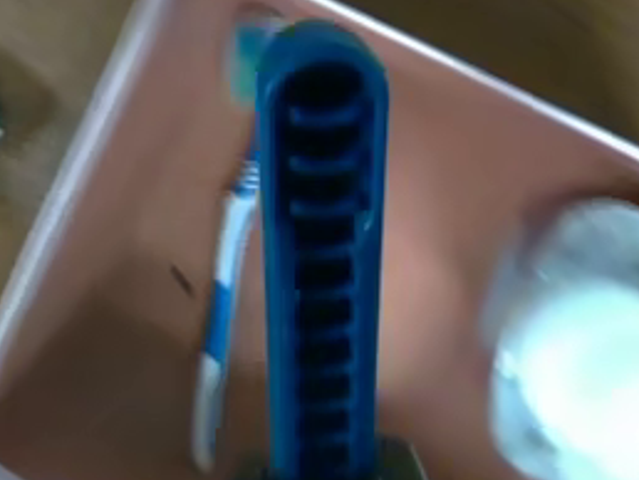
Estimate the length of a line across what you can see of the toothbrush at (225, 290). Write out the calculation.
True size ≈ 13.9 cm
Opposite edges: (198, 467), (248, 150)
Apparent size = sqrt((248 - 198)^2 + (467 - 150)^2) = 321 px
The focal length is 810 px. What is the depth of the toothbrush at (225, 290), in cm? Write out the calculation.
Distance from the camera = focal length * true size / apparent size = 810 * 13.9 / 321 = 35.1 cm
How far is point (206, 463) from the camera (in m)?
0.347
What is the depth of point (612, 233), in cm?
22.3
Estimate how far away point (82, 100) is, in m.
0.352
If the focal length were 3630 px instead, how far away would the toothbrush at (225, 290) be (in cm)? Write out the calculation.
Distance from the camera = focal length * true size / apparent size = 3630 * 13.9 / 321 = 157.2 cm
